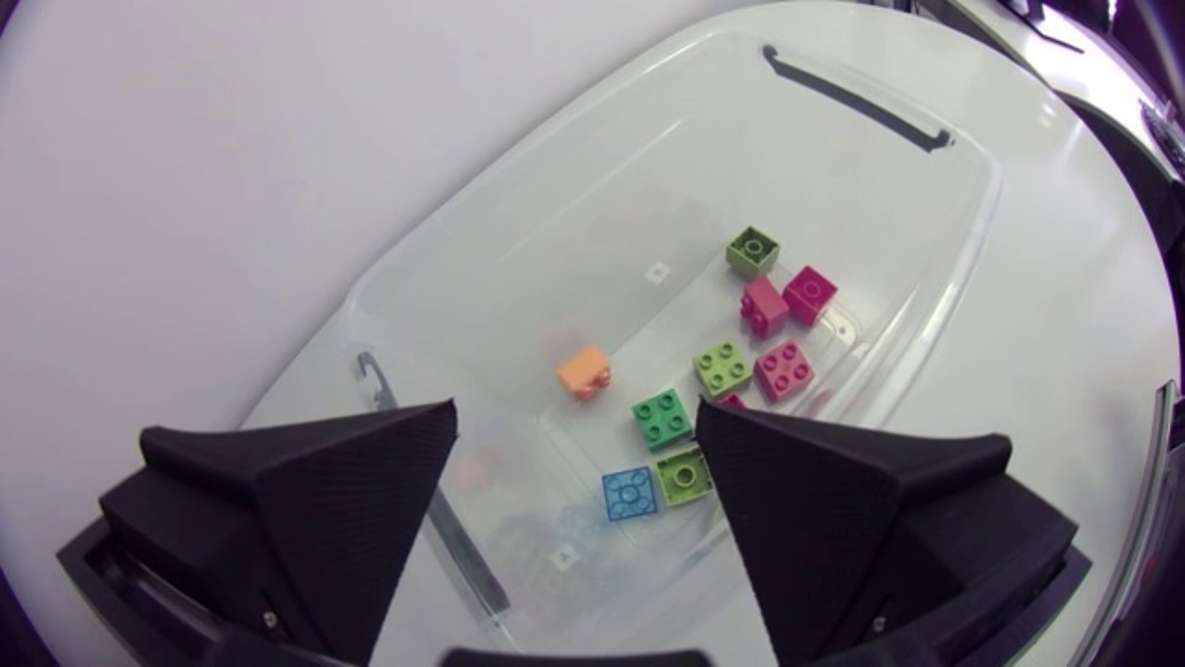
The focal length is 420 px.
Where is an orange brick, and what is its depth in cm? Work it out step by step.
Pixel: (584, 371)
Opposite edges: (565, 390), (604, 356)
Size in pixels = √((604 − 565)² + (390 − 356)²) = 52 px
True size ≈ 3.5 cm
Depth = focal length × true size ÷ size in pixels = 420 × 3.5 ÷ 52 = 28.3 cm
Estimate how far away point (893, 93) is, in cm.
14.9
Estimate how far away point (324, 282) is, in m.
0.428
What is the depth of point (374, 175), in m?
0.403
